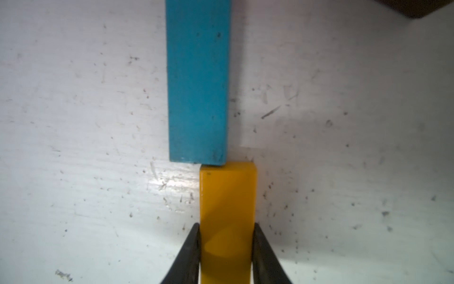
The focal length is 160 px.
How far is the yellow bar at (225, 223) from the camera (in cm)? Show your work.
Real size ≈ 2.8 cm
Endpoints: (200, 223), (254, 223)
Apparent size = 254 − 200 = 54 px
Distance = focal length × real size / apparent size = 160 × 2.8 / 54 = 8.3 cm
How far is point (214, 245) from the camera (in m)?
0.085
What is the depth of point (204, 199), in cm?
8.1
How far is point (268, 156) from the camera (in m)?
0.093
